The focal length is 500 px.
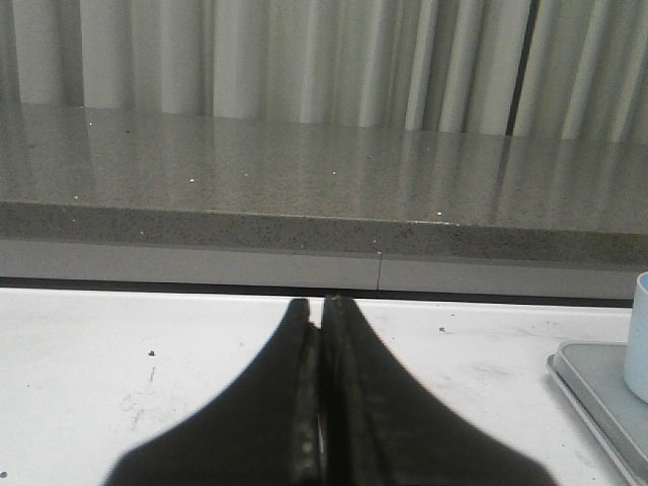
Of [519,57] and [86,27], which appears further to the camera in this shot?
[519,57]

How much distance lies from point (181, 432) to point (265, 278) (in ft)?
1.61

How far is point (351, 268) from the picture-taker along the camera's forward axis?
55.3 cm

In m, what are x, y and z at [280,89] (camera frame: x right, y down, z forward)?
(-0.100, -0.298, 1.133)

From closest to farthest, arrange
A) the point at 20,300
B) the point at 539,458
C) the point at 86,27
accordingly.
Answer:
1. the point at 539,458
2. the point at 20,300
3. the point at 86,27

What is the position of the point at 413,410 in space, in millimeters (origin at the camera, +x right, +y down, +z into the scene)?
(13, 27, 72)

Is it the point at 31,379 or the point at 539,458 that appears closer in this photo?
the point at 539,458

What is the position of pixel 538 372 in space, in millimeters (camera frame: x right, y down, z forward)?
(194, 138, 454)

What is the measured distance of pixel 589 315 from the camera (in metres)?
0.56

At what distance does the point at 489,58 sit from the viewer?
110.9cm

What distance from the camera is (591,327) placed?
538 millimetres

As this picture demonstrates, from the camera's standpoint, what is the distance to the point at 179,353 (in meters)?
0.44

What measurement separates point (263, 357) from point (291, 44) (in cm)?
107.8

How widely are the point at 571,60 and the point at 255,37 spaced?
0.70 meters

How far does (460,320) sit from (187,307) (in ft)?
0.94

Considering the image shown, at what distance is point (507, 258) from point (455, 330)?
0.354 feet

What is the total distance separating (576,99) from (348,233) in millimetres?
855

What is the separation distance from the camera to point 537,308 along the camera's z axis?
0.57 meters

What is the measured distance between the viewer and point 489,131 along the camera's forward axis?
1.16m

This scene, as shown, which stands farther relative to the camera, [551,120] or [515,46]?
[551,120]

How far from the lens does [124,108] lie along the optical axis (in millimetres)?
1106

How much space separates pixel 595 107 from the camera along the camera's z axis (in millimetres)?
1164

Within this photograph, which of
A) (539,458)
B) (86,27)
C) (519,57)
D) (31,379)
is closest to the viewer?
(539,458)
